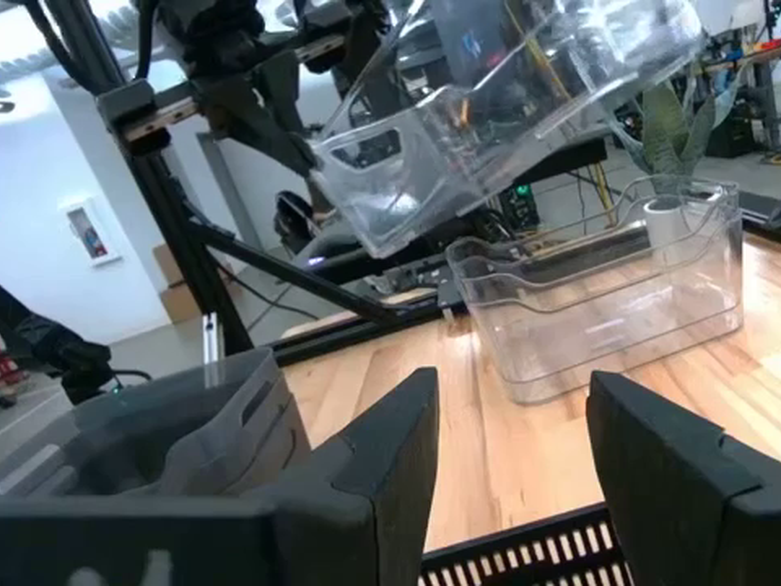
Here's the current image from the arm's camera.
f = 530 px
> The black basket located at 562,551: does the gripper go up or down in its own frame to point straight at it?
down
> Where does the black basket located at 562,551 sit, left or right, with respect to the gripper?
right
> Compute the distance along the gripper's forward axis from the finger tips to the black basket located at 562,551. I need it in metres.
0.104 metres
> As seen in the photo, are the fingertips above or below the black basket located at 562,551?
above
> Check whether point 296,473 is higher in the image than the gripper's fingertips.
no
